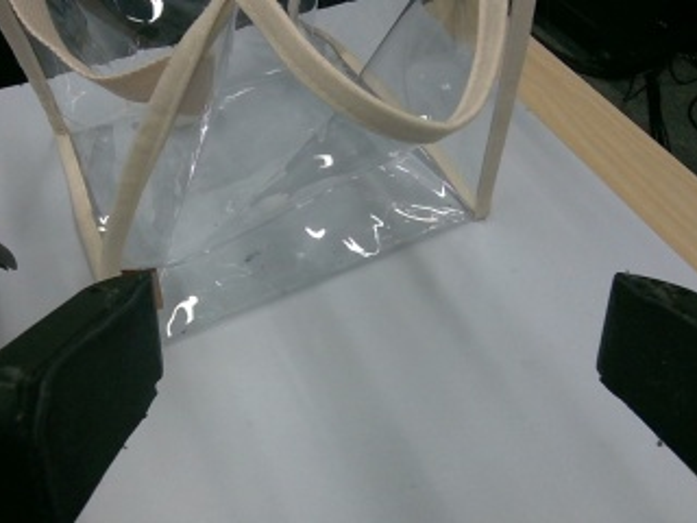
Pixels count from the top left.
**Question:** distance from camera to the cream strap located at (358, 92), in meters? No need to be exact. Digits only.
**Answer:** 0.13

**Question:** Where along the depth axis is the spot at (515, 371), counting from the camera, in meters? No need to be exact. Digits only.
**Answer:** 0.27

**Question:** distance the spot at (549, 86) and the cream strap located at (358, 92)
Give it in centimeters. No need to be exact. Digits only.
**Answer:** 38

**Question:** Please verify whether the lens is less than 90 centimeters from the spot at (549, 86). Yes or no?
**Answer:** Yes.

